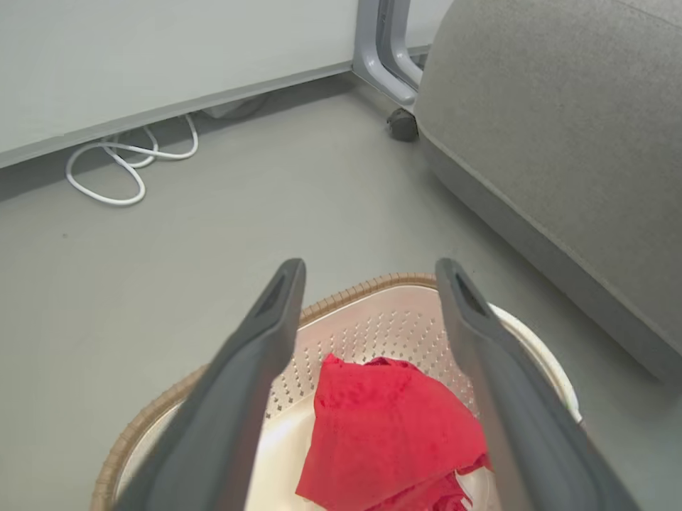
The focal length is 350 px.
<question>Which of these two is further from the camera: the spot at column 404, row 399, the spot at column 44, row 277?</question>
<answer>the spot at column 44, row 277</answer>
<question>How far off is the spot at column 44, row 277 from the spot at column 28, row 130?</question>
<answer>0.192 m</answer>
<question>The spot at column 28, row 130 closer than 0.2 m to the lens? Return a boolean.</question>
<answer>false</answer>
